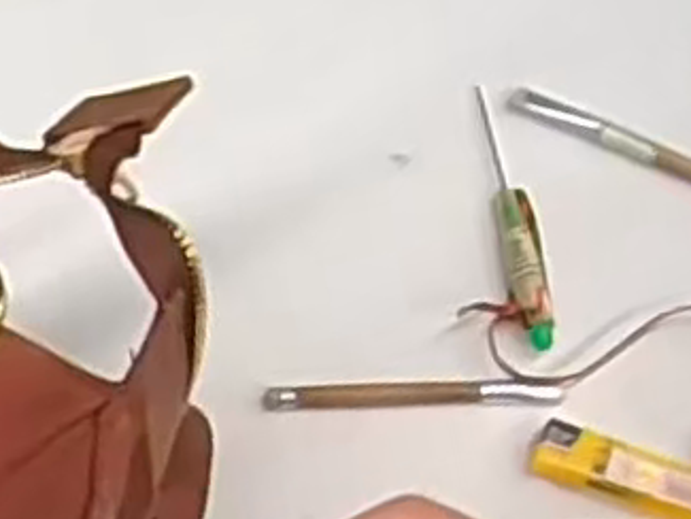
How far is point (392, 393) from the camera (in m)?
0.53
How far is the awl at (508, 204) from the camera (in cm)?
55.9
